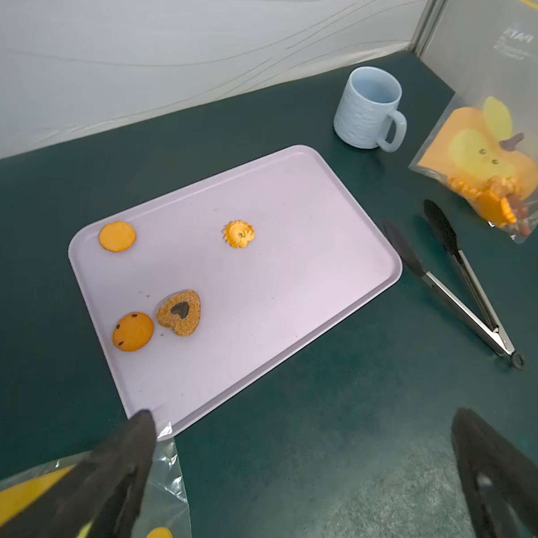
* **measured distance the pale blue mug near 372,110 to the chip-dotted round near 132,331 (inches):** 17.8
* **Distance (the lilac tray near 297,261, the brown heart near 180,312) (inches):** 6.4
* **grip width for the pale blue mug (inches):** 4.6
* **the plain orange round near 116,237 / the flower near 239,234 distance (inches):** 6.1
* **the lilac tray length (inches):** 15.2
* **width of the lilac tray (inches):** 10.8
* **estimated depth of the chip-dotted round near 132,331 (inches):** 13.6
